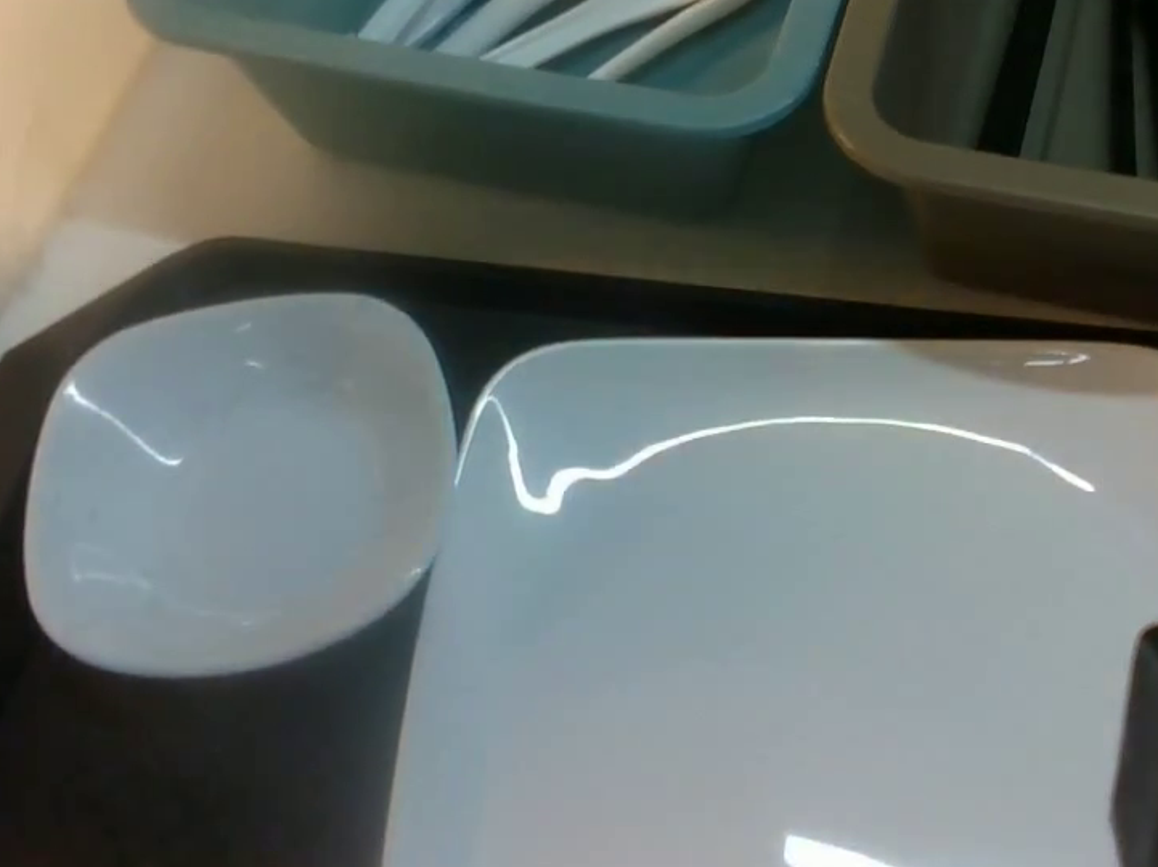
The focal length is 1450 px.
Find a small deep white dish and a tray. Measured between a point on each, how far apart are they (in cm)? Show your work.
Small deep white dish: at (241, 474), depth ~ 46.5 cm
Tray: at (5, 776), depth ~ 42.2 cm
Difference in the image plane ~ 9.9 cm
Depth difference = 46.5 - 42.2 = 4.3 cm
Distance = sqrt(difference in the image plane**2 + depth difference**2) = sqrt(9.9**2 + 4.3**2) = 10.8 cm
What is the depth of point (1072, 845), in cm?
37.7
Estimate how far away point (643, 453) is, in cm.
44.9
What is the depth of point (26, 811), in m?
0.42
